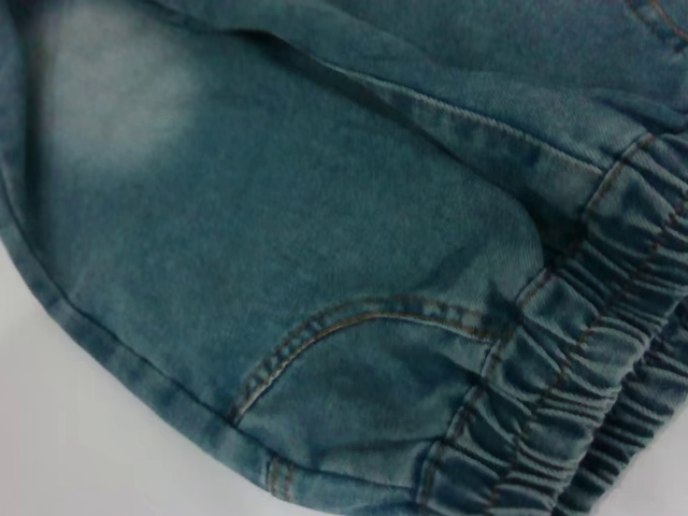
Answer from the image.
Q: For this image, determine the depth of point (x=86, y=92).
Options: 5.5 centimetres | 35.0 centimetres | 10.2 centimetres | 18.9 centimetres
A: 35.0 centimetres
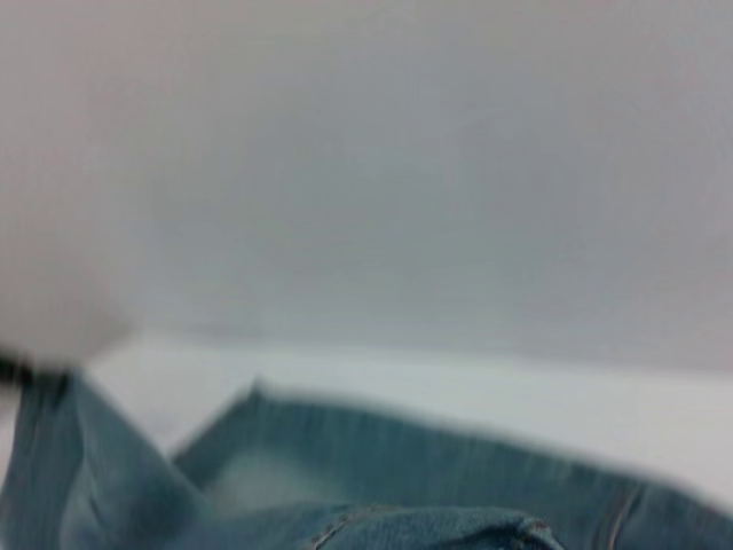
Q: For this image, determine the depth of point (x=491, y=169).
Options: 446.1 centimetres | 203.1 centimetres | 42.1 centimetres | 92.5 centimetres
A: 42.1 centimetres
